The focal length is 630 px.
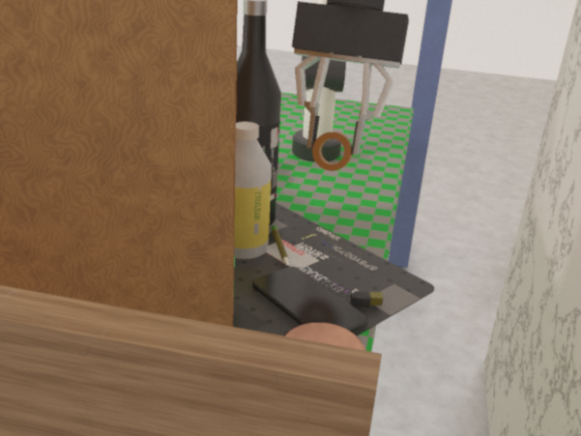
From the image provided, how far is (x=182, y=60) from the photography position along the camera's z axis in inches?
15.87

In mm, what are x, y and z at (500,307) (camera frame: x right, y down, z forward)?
(552, 236, 1646)

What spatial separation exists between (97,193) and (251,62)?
432 millimetres

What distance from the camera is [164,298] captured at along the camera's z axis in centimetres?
47.6

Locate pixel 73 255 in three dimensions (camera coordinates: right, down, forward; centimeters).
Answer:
(-14.9, 2.6, 43.6)

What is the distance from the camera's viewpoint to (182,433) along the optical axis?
0.241 meters

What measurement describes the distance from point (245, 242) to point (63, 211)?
40.0 cm

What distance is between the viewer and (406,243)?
7.113 feet

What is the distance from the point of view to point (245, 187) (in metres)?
0.773

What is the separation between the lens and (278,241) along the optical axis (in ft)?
2.781

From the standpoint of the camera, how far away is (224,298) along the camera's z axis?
49.5 cm

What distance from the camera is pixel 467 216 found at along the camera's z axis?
103.12 inches

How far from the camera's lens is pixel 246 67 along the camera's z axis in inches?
31.80

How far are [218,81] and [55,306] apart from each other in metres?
0.217

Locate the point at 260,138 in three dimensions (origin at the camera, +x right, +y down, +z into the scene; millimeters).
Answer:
(-39, -104, 834)
